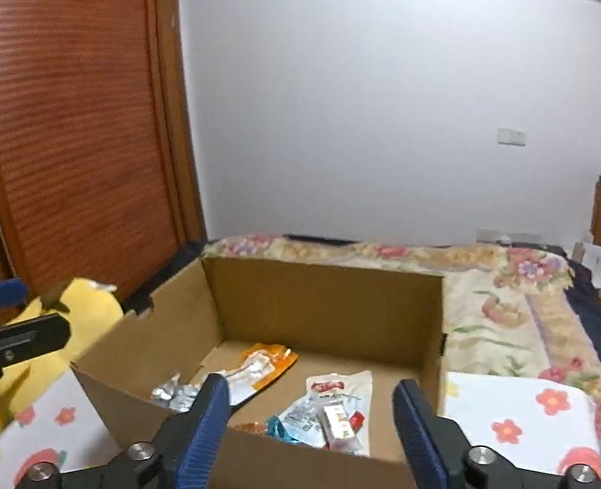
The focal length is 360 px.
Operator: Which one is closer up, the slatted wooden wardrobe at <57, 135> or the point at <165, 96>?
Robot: slatted wooden wardrobe at <57, 135>
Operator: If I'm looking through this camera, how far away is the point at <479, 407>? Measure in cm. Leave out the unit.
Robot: 32.5
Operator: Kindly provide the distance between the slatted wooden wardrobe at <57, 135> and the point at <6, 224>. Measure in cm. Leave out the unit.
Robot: 27.7
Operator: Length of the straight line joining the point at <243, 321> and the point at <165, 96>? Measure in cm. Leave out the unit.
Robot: 104.6
